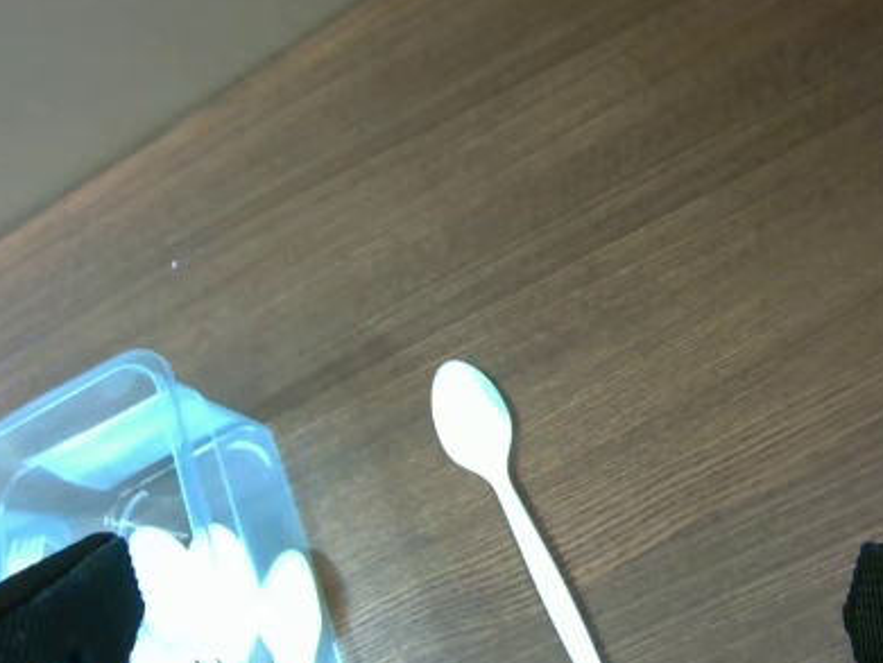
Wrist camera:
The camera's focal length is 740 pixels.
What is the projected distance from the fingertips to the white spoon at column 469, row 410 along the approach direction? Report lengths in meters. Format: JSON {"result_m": 0.244}
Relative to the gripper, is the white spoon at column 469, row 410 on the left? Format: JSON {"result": true}
